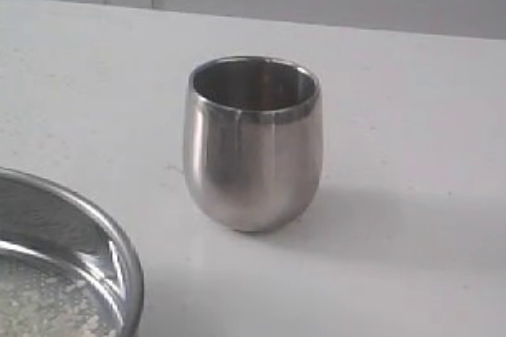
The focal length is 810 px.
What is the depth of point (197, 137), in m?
0.410
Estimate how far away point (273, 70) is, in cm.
44.2
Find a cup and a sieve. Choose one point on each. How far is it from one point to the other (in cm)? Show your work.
Cup: at (253, 142), depth ≈ 39.9 cm
Sieve: at (101, 253), depth ≈ 37.4 cm
Gap across the image ≈ 8.7 cm
Depth gap = 39.9 − 37.4 = 2.5 cm
Distance = √(gap across the image² + depth gap²) = √(8.7² + 2.5²) = 9.1 cm
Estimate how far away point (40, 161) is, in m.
0.483
